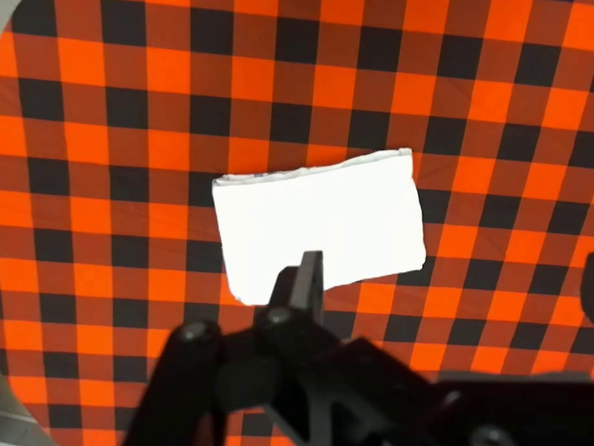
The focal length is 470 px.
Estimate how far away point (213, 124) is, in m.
0.485
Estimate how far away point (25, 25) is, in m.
0.446
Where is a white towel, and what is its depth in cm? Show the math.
Pixel: (340, 209)
Edges: (222, 243), (420, 211)
Apparent size = √((420 - 222)² + (243 - 211)²) = 201 px
Real size ≈ 22.4 cm
Depth = focal length · real size / apparent size = 470 · 22.4 / 201 = 52.4 cm
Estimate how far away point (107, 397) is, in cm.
59.8
